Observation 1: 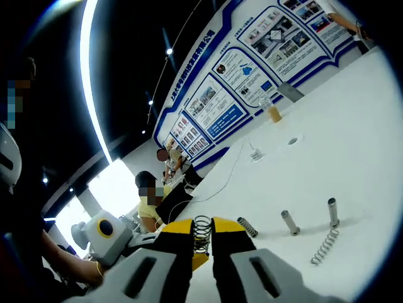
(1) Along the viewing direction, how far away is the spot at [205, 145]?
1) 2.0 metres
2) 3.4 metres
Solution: 2
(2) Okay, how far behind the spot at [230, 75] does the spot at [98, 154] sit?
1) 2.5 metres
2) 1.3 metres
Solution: 2
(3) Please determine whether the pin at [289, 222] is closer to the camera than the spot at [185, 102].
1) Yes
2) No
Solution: 1
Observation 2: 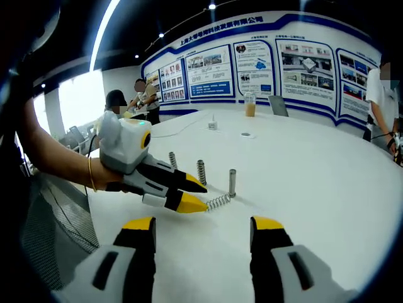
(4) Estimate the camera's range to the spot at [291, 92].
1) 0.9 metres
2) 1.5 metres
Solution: 2
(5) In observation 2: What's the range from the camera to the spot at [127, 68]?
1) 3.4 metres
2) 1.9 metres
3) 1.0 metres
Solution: 1
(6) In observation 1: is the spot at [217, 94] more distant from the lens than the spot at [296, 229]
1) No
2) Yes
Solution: 2
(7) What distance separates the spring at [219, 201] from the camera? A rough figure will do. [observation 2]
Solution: 0.2 metres
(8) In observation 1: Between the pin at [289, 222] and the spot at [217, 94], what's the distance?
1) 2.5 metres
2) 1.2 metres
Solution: 1
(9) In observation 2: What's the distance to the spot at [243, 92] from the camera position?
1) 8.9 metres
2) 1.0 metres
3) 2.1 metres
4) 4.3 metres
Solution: 3
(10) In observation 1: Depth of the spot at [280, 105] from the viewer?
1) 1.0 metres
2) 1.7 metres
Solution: 2
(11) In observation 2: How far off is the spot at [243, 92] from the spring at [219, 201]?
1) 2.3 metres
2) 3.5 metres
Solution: 1
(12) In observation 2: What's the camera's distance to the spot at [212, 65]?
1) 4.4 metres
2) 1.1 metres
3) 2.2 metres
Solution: 3
